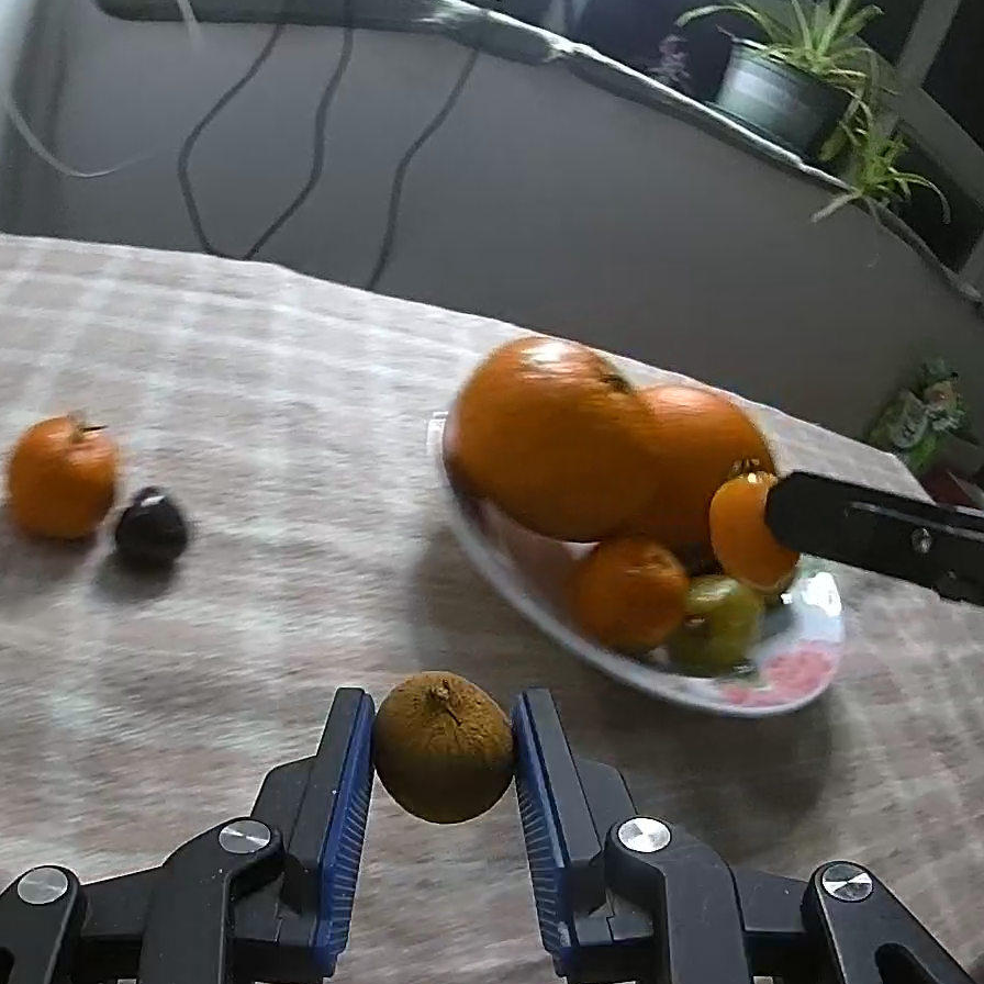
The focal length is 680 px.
Would `dist(the potted plant) < dist(the small mandarin at pixel (629, 591))` evaluate to true, with dist measured from the camera? -> no
Suppose scene points in front of the lens get negative z values. Which object's z is the minimum of the two, the potted plant or the dark plum? -> the potted plant
If the potted plant were moved to the other side of the dark plum, which way would it travel in the picture, left or right? -> left
In a depth map where nearer surfaces are rendered brighter, which of the green fruit at pixel (720, 621) or the small brown fruit at pixel (442, 746) would appear darker? -> the green fruit
If the dark plum started tipping sideways toward the small brown fruit at pixel (442, 746), which side of the dark plum, left or right as the camera sees it, would need a brace? -> right
